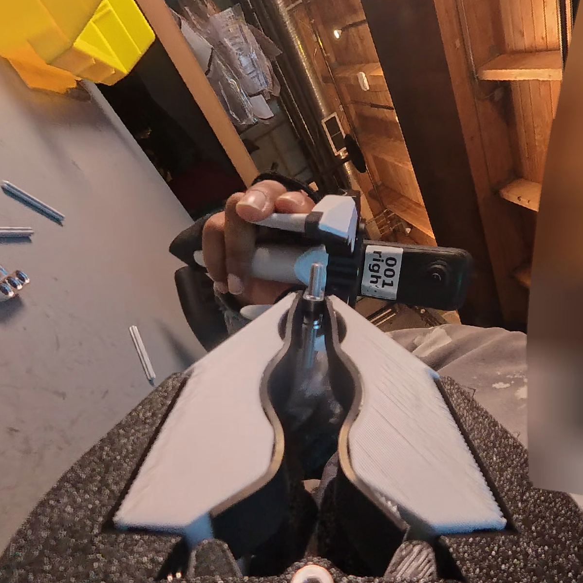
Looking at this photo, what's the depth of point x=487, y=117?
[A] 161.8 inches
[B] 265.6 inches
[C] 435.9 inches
A
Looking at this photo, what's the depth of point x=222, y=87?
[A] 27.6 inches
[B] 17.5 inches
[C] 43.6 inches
A
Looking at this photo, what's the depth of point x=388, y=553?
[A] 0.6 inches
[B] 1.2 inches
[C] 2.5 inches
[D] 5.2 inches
C
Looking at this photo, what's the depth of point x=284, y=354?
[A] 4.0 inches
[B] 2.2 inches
A
